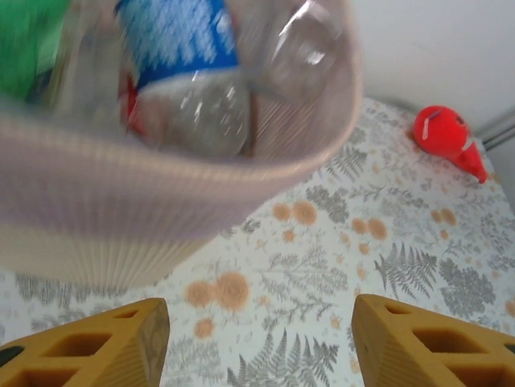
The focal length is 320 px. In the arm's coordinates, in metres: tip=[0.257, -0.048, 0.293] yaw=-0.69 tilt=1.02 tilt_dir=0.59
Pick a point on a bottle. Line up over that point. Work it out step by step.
Bottle: at (179, 42)
Spot straight below the gripper: (145, 354)
Offset right in the picture ≈ -0.035 m, after correcting for the viewing angle (in raw pixels, the point is right of the landing spot)
Offset up in the picture ≈ 0.119 m
Picture right, in the arm's axes = (cos(yaw), sin(yaw)) = (cos(-0.69), sin(-0.69)) = (0.771, -0.637)
Picture up, in the arm's axes = (-sin(yaw), cos(yaw)) = (0.637, 0.771)
Move = offset right · picture right + offset up · picture up = -0.035 · (0.771, -0.637) + 0.119 · (0.637, 0.771) = (0.049, 0.114) m
Target = tip + move = (0.257, -0.048) + (0.049, 0.114) = (0.306, 0.066) m
Length of the move = √(0.049² + 0.114²) = 0.124 m
Lined up to begin with (within 0.02 m)? 0.124 ≥ 0.02, so no
